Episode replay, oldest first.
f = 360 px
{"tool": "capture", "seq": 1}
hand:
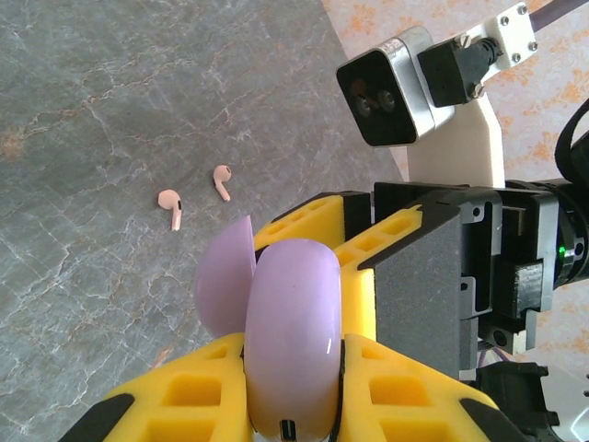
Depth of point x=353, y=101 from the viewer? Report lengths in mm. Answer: 167 millimeters
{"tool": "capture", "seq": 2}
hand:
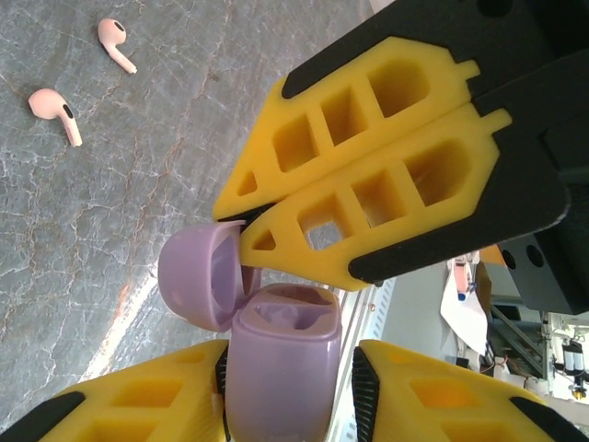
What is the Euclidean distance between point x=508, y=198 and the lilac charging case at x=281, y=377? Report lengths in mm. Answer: 50 millimeters
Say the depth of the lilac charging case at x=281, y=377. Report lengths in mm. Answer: 63 millimeters
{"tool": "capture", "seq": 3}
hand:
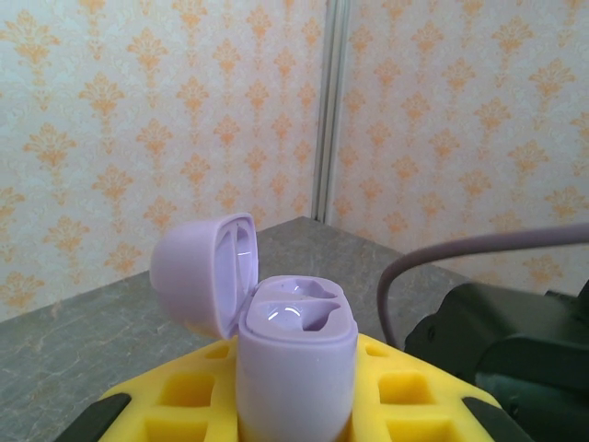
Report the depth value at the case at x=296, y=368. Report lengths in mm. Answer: 51 millimeters
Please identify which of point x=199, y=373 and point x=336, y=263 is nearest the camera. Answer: Point x=199, y=373
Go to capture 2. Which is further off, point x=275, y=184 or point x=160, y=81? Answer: Point x=160, y=81
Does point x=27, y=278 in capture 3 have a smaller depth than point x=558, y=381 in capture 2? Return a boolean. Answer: True
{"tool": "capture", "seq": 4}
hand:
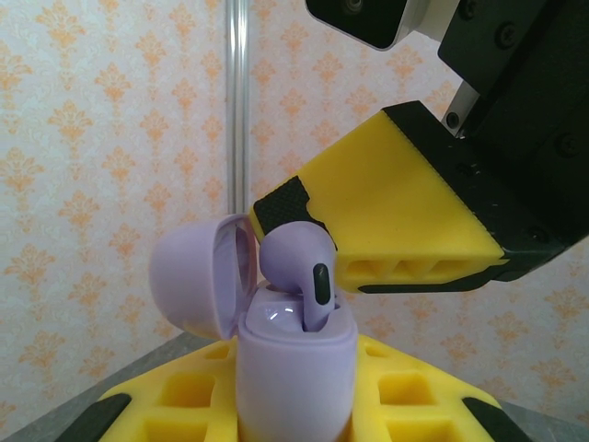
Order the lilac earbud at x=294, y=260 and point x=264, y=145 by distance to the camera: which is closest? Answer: The lilac earbud at x=294, y=260
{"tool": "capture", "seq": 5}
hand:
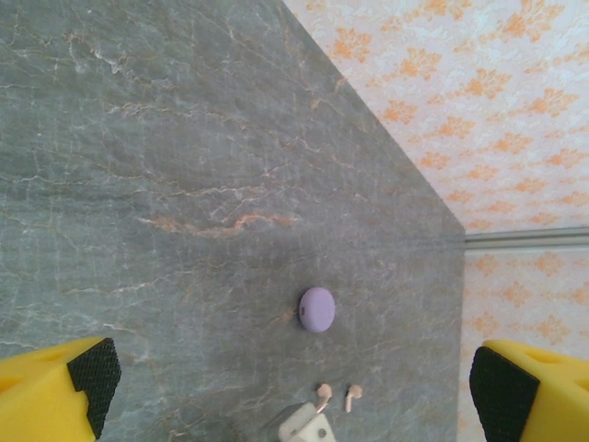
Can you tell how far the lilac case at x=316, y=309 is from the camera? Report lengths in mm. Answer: 391 millimeters
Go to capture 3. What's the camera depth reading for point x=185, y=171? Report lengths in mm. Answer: 620 millimeters
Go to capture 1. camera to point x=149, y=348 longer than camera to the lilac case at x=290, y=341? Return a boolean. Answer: True
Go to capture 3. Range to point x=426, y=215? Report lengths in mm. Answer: 749 millimeters
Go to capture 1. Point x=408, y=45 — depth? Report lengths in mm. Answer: 136 millimeters
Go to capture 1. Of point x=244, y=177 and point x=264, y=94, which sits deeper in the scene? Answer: Point x=264, y=94
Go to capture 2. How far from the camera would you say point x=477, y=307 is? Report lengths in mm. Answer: 838 millimeters
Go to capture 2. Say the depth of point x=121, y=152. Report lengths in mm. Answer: 231 millimeters
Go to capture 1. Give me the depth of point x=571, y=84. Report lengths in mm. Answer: 539 millimeters
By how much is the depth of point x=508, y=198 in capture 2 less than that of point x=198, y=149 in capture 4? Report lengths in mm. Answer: 650 millimeters
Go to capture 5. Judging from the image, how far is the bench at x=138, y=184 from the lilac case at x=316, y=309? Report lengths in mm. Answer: 222 millimeters
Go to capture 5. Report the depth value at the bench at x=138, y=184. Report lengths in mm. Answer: 276 millimeters
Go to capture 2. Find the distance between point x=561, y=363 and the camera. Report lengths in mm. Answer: 3042 millimeters
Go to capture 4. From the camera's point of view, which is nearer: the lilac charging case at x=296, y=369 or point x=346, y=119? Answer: The lilac charging case at x=296, y=369
